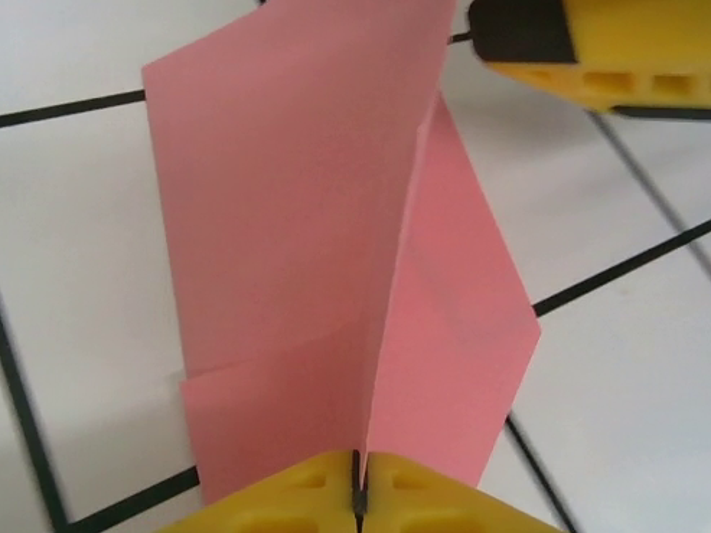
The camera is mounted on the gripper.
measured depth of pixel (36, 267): 12.9 cm
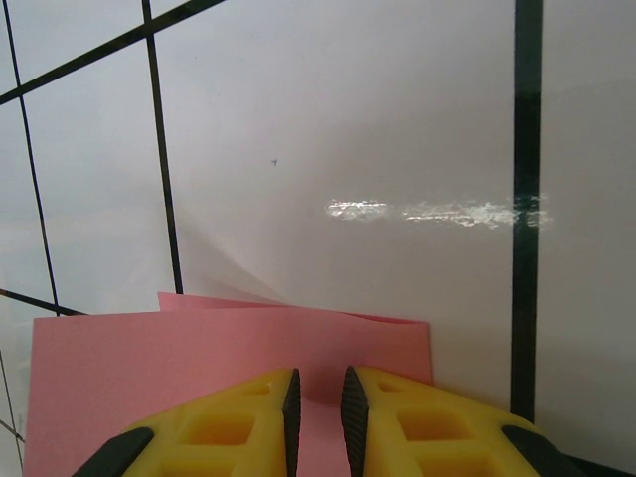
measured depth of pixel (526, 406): 7.1 cm
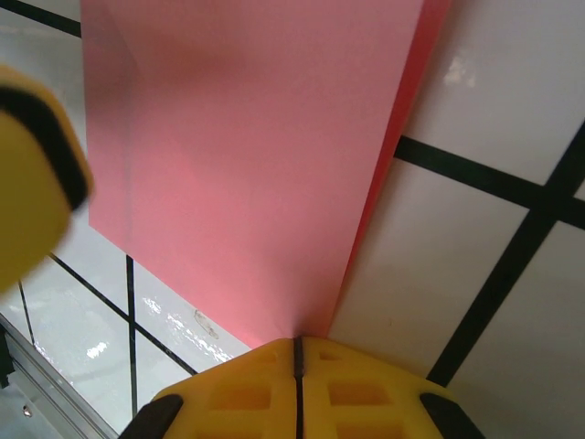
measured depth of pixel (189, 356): 12.6 cm
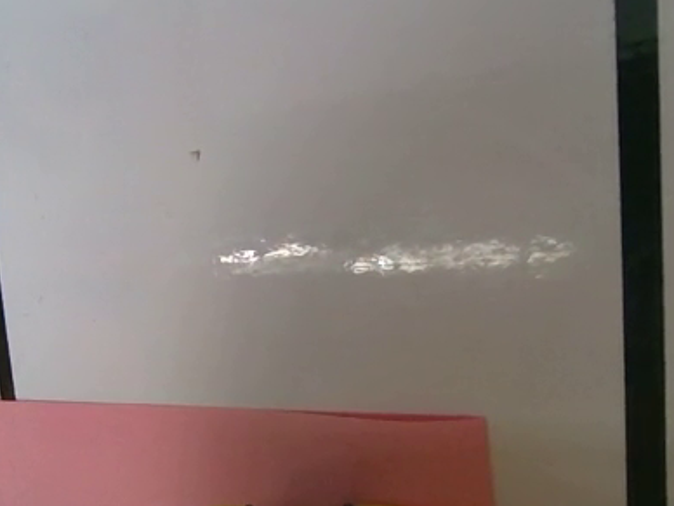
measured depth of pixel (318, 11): 8.6 cm
